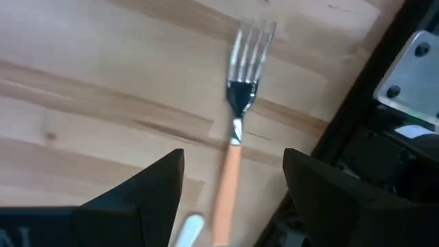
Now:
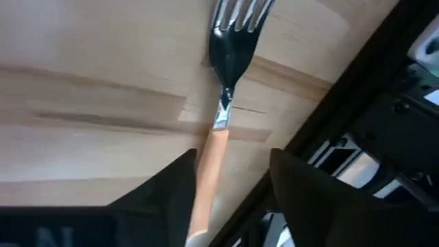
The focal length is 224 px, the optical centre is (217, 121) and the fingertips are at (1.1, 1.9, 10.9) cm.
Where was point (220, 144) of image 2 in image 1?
[236, 156]
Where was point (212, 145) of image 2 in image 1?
[230, 157]
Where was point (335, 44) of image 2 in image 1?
[321, 93]
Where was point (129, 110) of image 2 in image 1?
[178, 125]
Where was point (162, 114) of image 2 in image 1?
[197, 130]
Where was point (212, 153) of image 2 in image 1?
[230, 163]
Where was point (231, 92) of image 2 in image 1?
[241, 119]
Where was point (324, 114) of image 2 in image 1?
[323, 144]
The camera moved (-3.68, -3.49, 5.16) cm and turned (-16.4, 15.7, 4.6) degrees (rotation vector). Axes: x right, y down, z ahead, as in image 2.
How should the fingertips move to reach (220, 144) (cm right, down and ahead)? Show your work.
In image 1: (236, 156)
Lens distortion: small
With the camera's turn undone = (236, 156) rotated by (16.4, -15.7, -4.6) degrees = (174, 92)
Parallax in y = 92 - 144 = -52 px
Pixels from centre = 92 - 121 = -29 px
Depth = (focal length × move down - pixels from centre × move ahead) / parallax = (224 × (-3.49) - (-29) × 5.16) / (-52) = (-781.76 - (-149.64)) / (-52) = -632.12 / (-52) = 12.2 cm
Right of the camera = (x - centre x) × depth / focal length = (220 - 217) × 12.2 / 224 = 0.2 cm
Down from the camera = (y - centre y) × depth / focal length = (144 - 121) × 12.2 / 224 = 1.3 cm
Offset = (right, down, depth) - fingertips = (0.2, 1.3, 12.2) - (1.1, 1.9, 10.9) = (-0.9, -0.6, 1.3) cm
Would closing now pinch that exact spot? maybe
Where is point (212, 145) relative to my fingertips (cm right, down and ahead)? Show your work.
In image 1: (230, 157)
Lens distortion: small
With the camera's turn undone = (230, 157) rotated by (16.4, -15.7, -4.6) degrees = (168, 94)
Parallax in y = 94 - 145 = -51 px
Pixels from centre = 94 - 121 = -27 px
Depth = (focal length × move down - pixels from centre × move ahead) / parallax = (224 × (-3.49) - (-27) × 5.16) / (-51) = (-781.76 - (-139.32)) / (-51) = -642.44 / (-51) = 12.6 cm
Right of the camera = (x - centre x) × depth / focal length = (212 - 217) × 12.6 / 224 = -0.3 cm
Down from the camera = (y - centre y) × depth / focal length = (145 - 121) × 12.6 / 224 = 1.3 cm
Offset = (right, down, depth) - fingertips = (-0.3, 1.3, 12.6) - (1.1, 1.9, 10.9) = (-1.4, -0.6, 1.7) cm
Would closing now pinch that exact spot? no
